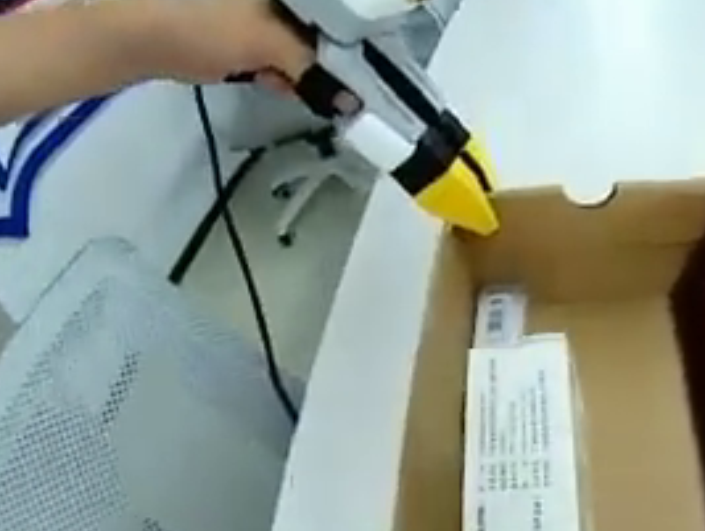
The front-to-back separation from the point at (x=99, y=310) back to the point at (x=128, y=178) is 154.1 centimetres.
The front-to-back separation from the point at (x=159, y=421) back to the point at (x=370, y=360) is 6.4 centimetres.
The front-to-back separation from the point at (x=608, y=458) back to the point at (x=62, y=199) is 128.8 centimetres.
The camera is separated from the point at (x=112, y=212) by 175.9 centimetres.
